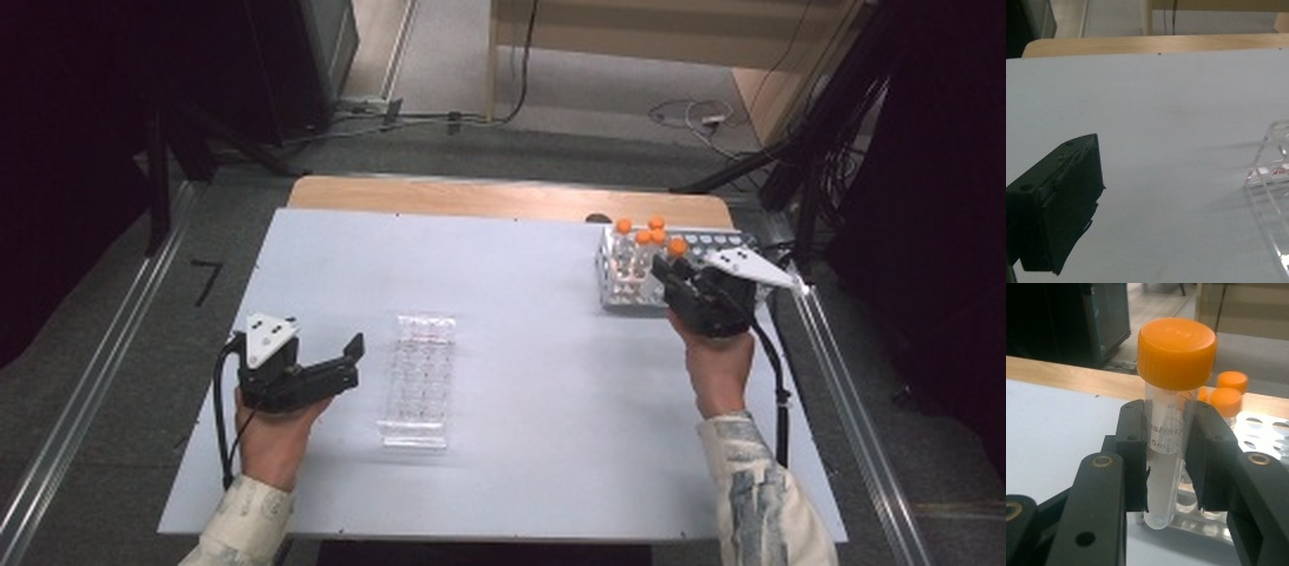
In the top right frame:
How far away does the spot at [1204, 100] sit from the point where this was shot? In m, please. 0.30
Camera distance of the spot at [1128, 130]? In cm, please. 26
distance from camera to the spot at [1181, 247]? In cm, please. 18
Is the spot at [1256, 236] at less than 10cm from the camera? No.
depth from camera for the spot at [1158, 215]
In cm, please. 20
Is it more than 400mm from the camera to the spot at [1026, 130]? No.
